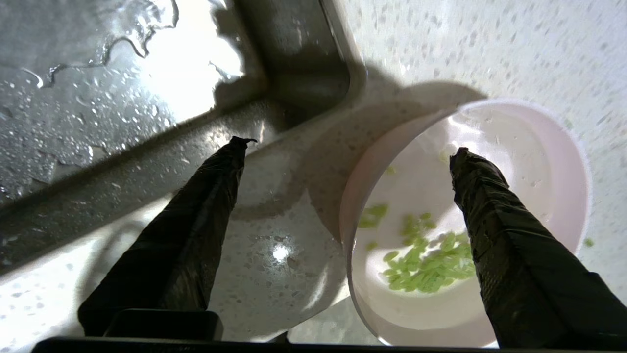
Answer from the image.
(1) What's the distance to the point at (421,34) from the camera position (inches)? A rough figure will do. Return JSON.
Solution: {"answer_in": 6}
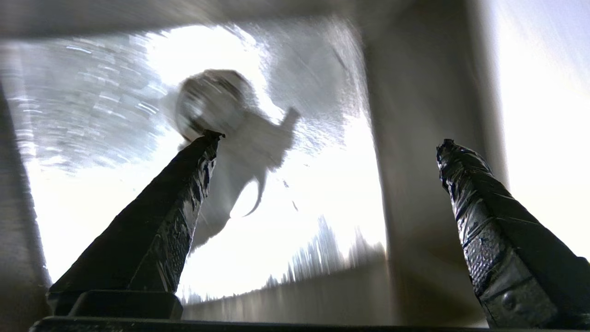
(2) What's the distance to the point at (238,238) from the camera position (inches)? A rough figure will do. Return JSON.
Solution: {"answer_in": 16}
